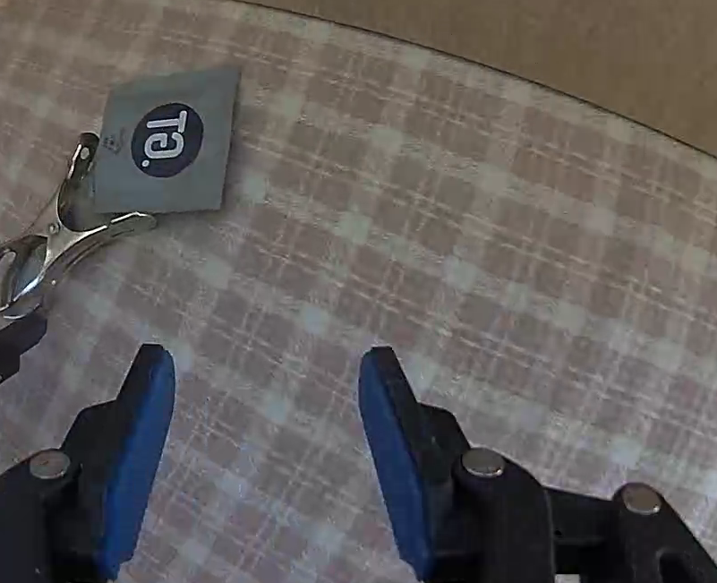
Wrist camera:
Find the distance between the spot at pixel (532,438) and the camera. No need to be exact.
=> 22cm
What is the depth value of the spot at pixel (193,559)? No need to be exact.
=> 24cm
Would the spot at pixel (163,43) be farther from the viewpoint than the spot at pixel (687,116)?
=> yes
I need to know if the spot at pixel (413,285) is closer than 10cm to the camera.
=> no
